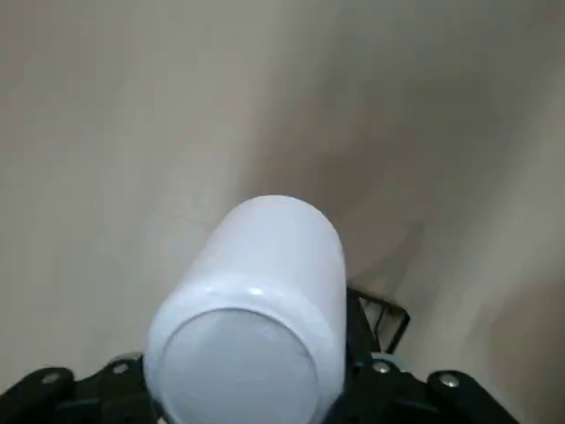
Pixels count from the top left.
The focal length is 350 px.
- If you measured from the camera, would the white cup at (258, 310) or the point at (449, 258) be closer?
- the white cup at (258, 310)
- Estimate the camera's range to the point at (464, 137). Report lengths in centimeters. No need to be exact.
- 32 cm
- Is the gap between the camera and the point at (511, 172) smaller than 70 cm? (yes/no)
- yes
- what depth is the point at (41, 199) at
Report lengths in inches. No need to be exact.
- 13 in
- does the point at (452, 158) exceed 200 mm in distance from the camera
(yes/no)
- yes
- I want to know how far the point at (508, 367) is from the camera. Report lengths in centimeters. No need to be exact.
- 35 cm
